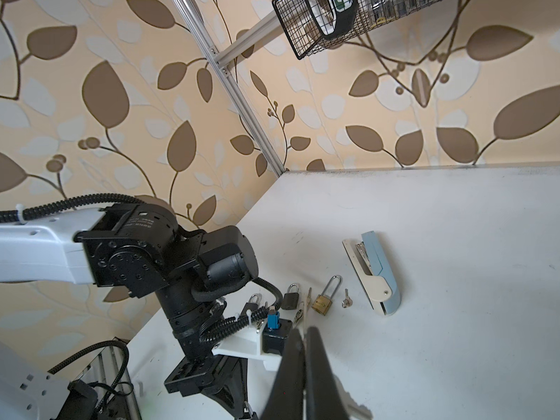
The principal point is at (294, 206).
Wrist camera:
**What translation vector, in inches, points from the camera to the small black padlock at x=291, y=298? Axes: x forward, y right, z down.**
(18.3, -1.1, 6.8)

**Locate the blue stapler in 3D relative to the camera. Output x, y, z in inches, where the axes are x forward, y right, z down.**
(17.1, 4.4, 3.3)

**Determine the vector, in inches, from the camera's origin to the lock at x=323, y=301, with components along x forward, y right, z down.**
(16.7, 1.3, 6.4)

